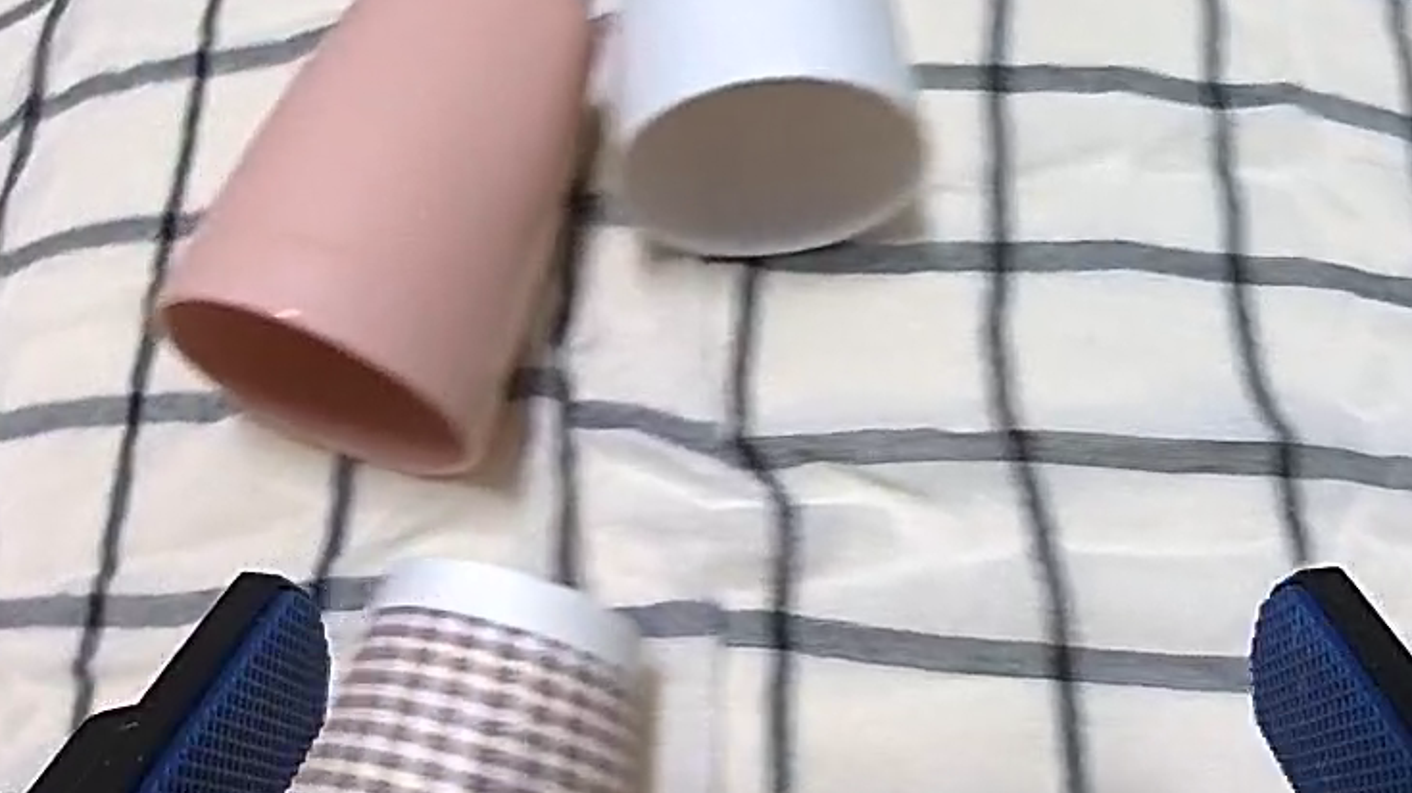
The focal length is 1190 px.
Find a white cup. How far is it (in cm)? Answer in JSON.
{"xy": [765, 98], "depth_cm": 23.0}
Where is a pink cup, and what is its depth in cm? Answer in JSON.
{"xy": [360, 279], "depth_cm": 20.7}
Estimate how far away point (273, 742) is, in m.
0.10
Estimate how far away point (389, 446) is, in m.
0.26
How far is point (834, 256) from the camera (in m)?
0.28
